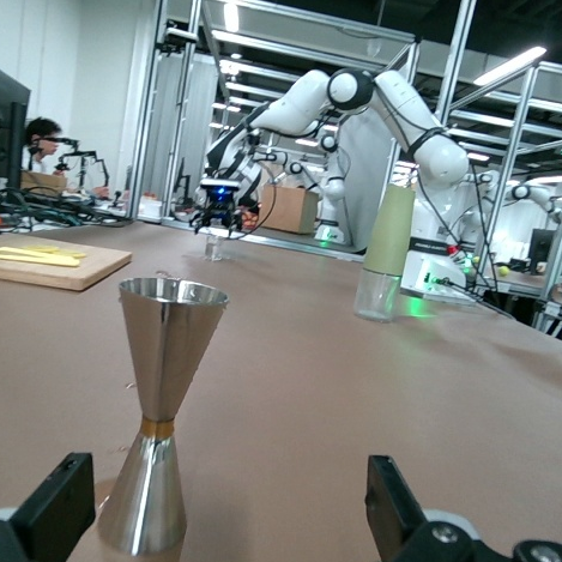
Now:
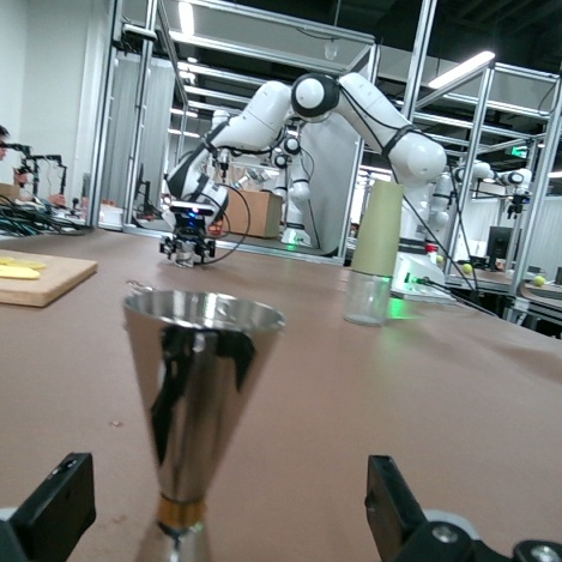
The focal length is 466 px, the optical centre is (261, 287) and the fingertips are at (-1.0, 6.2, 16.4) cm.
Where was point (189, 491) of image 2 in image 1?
[162, 413]
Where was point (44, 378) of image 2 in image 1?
[77, 348]
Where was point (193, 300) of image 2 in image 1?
[171, 284]
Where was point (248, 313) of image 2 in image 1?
[207, 295]
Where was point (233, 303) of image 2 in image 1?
[203, 286]
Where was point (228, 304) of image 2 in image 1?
[196, 289]
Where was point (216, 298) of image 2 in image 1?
[188, 284]
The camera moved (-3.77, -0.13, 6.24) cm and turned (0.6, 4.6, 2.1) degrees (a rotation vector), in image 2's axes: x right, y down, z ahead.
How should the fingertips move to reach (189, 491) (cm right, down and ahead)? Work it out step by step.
Same point in image 1: (162, 413)
Lens distortion: small
With the camera's turn undone = (162, 413) rotated by (-0.6, -4.6, -2.1) degrees = (127, 425)
Shift in y = 425 - 491 = -66 px
Pixels from centre = 425 - 287 = 138 px
Depth = (focal length * move down - pixels from centre * move ahead) / shift = (466 * (-0.13) - 138 * 6.24) / (-66) = (-60.58 - 861.12) / (-66) = -921.7 / (-66) = 14.0 cm
Right of the camera = (x - centre x) * depth / focal length = (189 - 261) * 14.0 / 466 = -2.2 cm
Down from the camera = (y - centre y) * depth / focal length = (491 - 287) * 14.0 / 466 = 6.1 cm
Offset = (right, down, depth) - fingertips = (-2.2, 6.1, 14.0) - (-1.0, 6.2, 16.4) = (-1.2, -0.1, -2.4) cm
Between the fingers? yes
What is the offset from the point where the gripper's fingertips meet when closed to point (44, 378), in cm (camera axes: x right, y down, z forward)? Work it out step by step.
Same point in image 1: (77, 348)
Lens distortion: small
With the camera's turn undone = (77, 348) rotated by (-0.6, -4.6, -2.1) degrees = (35, 363)
Shift in y = 363 - 378 = -15 px
Pixels from centre = 363 - 287 = 76 px
Depth = (focal length * move down - pixels from centre * move ahead) / shift = (466 * (-0.13) - 76 * 6.24) / (-15) = (-60.58 - 474.24) / (-15) = -534.82 / (-15) = 35.7 cm
Right of the camera = (x - centre x) * depth / focal length = (44 - 261) * 35.7 / 466 = -16.6 cm
Down from the camera = (y - centre y) * depth / focal length = (378 - 287) * 35.7 / 466 = 7.0 cm
Offset = (right, down, depth) - fingertips = (-16.6, 7.0, 35.7) - (-1.0, 6.2, 16.4) = (-15.6, 0.8, 19.3) cm
Between the fingers? no
